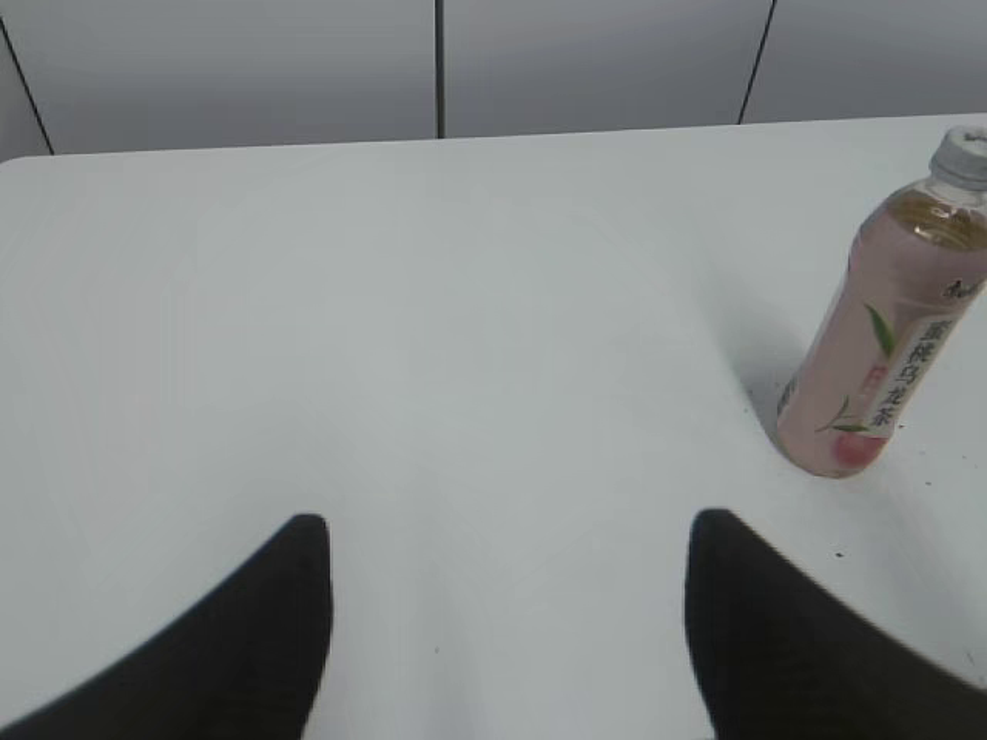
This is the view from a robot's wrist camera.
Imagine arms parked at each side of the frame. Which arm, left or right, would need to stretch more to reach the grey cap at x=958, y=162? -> left
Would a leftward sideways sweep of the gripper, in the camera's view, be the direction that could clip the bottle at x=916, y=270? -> no
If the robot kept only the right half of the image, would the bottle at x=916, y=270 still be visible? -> yes
